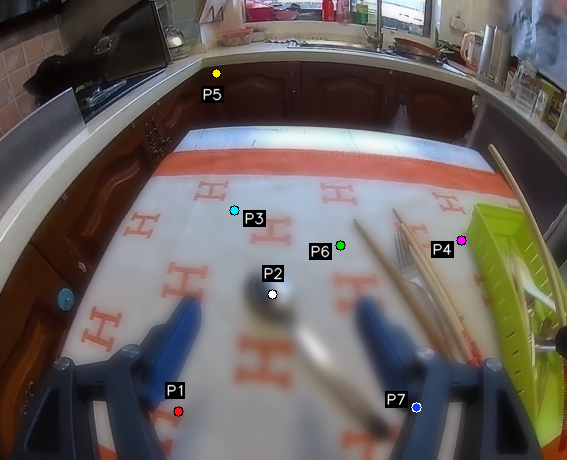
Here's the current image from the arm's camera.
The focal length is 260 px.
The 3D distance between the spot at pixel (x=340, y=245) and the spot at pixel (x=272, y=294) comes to 3.9 inches.
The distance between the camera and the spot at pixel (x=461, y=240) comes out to 11.1 inches.
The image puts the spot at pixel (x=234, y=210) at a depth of 12.7 inches.
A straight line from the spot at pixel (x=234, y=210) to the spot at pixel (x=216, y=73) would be 29.3 inches long.
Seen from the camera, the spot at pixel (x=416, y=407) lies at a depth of 2.0 inches.
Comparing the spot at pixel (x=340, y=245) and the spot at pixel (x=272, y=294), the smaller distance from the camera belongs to the spot at pixel (x=272, y=294).
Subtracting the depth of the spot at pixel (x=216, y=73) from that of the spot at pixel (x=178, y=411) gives -25.0 inches.
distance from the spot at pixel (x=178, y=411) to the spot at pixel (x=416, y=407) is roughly 7.6 inches
